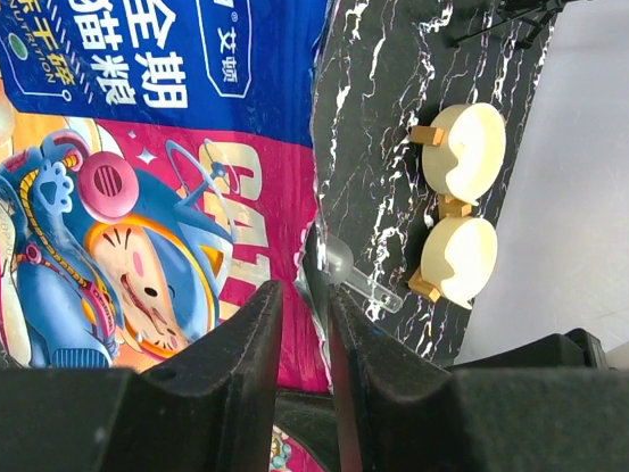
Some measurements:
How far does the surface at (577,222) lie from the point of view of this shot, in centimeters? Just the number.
68.7

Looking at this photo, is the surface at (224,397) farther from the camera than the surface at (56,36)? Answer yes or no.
no

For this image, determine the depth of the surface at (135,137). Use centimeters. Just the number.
18.3

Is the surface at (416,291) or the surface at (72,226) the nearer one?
surface at (72,226)

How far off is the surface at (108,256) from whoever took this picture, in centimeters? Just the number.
20.9

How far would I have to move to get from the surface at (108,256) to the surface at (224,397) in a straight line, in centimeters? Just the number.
16.8

